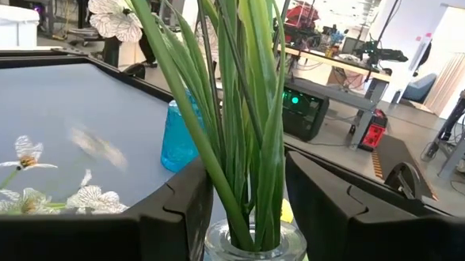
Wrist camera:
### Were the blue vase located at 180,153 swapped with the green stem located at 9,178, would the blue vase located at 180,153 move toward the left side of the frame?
Yes.

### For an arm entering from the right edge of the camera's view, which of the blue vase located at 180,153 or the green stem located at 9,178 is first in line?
The blue vase.

